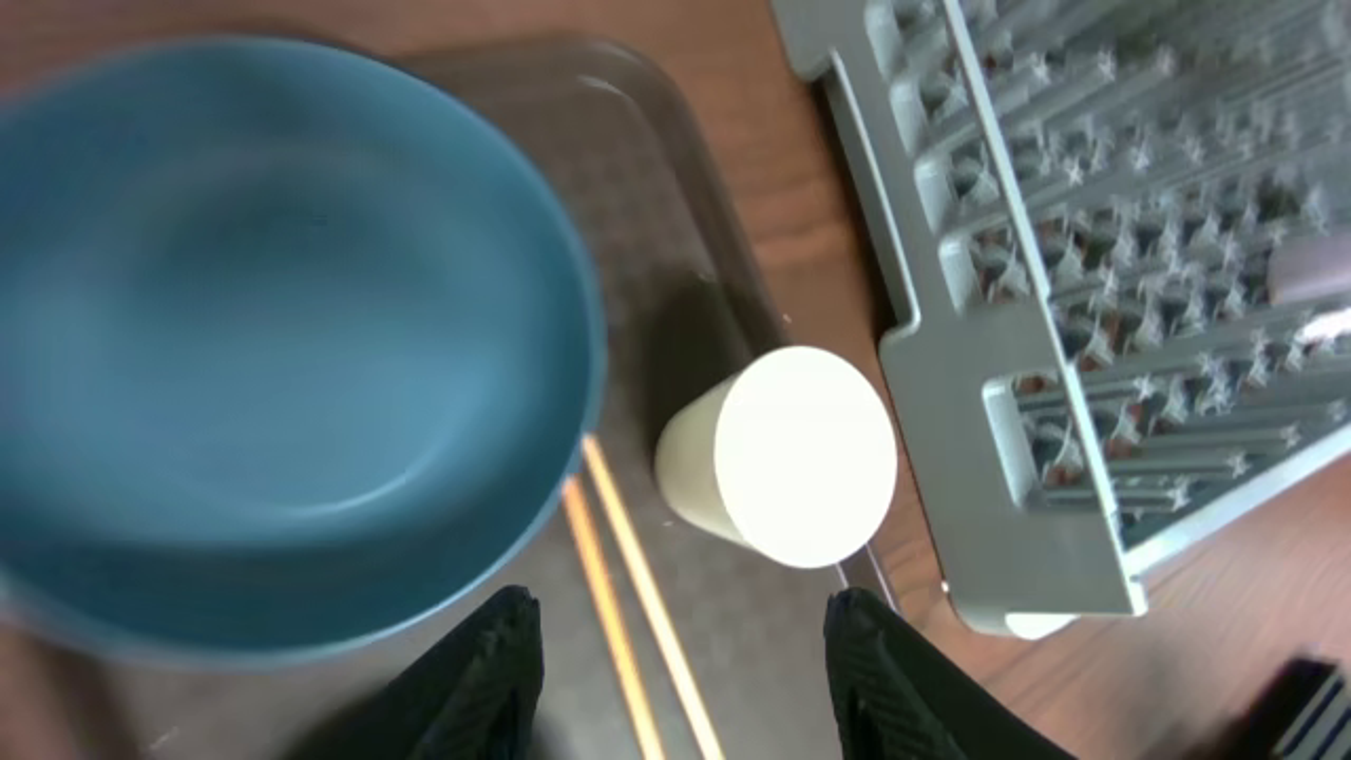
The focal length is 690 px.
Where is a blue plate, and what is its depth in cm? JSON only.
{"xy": [302, 324], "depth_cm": 26.2}
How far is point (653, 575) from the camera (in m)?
0.302
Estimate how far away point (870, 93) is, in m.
0.337
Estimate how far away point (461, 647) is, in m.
0.074
